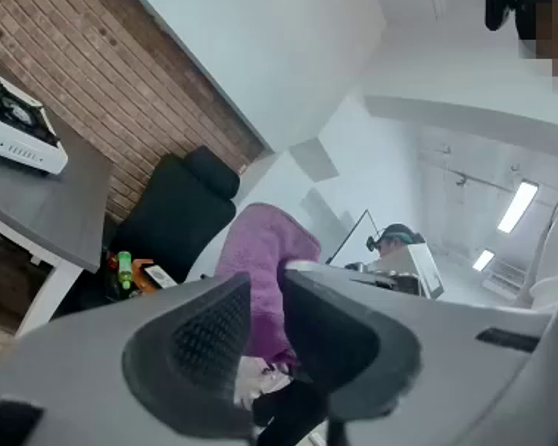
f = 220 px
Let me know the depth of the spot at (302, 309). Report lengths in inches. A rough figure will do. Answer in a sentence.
The spot at (302, 309) sits about 3 inches away.
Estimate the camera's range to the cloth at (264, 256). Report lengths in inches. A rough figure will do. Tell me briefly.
6 inches from the camera.
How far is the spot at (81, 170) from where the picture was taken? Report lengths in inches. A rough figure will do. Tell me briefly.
Around 24 inches.
